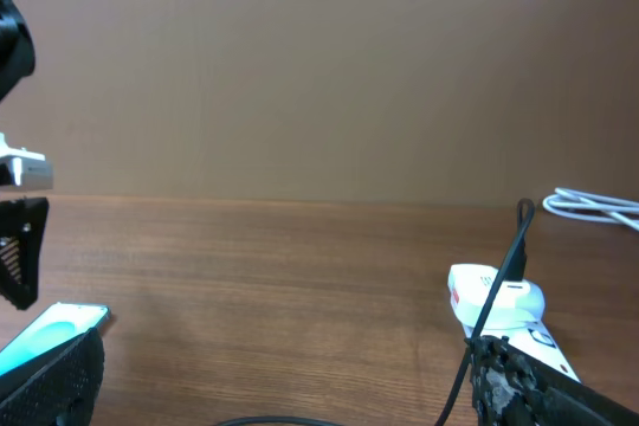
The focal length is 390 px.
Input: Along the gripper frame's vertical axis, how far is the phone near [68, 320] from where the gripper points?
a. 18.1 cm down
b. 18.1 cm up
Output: a
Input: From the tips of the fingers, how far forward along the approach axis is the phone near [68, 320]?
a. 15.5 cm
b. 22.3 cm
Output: b
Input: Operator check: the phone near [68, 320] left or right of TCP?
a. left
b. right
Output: a
